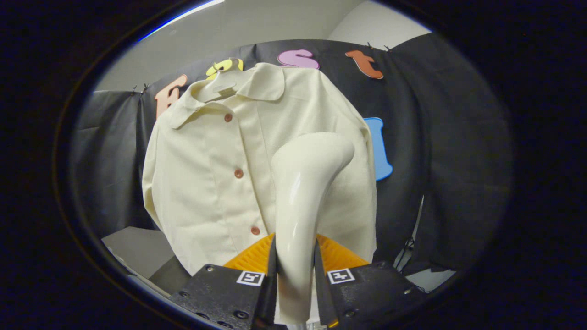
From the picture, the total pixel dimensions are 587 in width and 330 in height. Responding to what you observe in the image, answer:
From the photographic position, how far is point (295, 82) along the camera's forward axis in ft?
0.75

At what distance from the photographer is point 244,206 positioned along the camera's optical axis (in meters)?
0.20

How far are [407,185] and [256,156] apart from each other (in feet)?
2.17

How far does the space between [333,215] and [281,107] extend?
8.37 inches

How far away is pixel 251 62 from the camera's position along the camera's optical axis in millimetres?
506

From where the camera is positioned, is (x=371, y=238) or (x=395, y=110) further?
(x=395, y=110)

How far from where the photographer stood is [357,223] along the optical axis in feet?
0.71

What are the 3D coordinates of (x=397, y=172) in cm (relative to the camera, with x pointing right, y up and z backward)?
(43.6, -0.8, -54.9)

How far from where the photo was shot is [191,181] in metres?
0.20

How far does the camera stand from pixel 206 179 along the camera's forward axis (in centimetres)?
20.2

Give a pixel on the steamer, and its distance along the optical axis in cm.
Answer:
(302, 192), 11.9 cm

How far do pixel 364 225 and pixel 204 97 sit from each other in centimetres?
38.6

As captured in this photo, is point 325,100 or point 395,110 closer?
point 325,100

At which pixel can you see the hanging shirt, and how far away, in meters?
[206, 183], 0.201 meters

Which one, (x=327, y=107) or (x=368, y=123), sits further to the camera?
(x=368, y=123)

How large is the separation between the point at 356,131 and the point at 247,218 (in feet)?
0.76

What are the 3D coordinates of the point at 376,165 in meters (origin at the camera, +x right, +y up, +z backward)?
(0.325, 0.025, -0.551)

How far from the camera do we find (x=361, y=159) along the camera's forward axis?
0.22 m

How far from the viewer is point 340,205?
21.9cm
